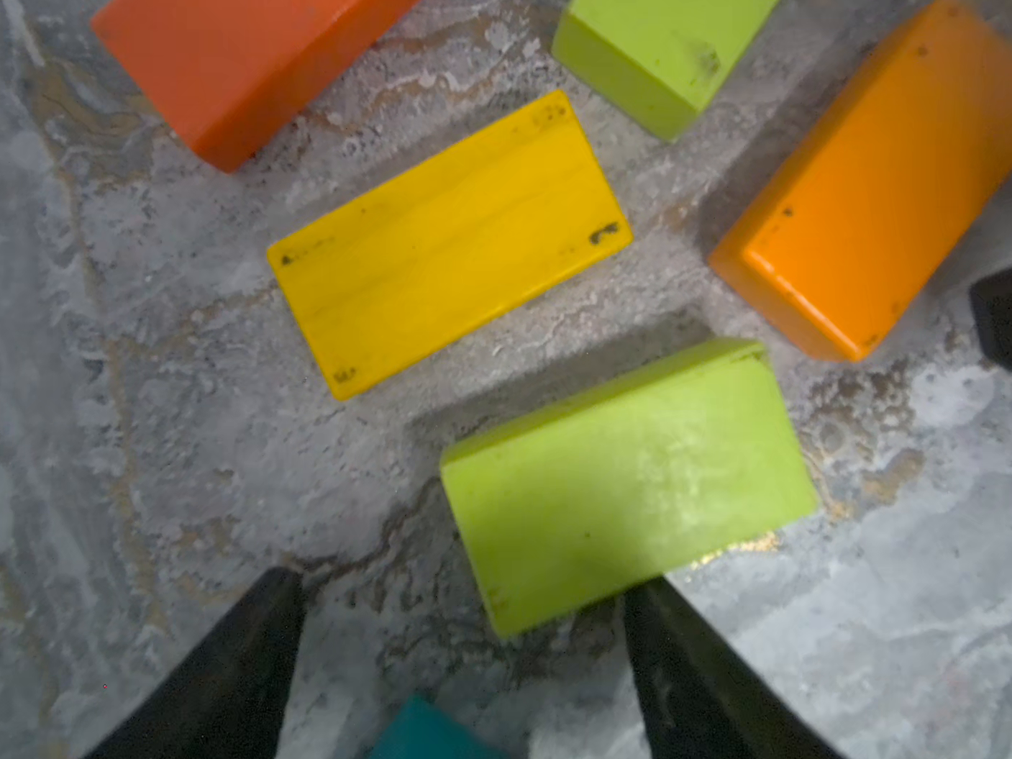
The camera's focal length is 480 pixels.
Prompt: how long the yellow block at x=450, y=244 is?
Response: about 5.7cm

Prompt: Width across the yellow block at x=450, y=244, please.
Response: about 2.8cm

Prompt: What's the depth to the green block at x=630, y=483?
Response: about 8.2cm

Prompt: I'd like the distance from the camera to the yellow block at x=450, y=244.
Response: about 8.2cm

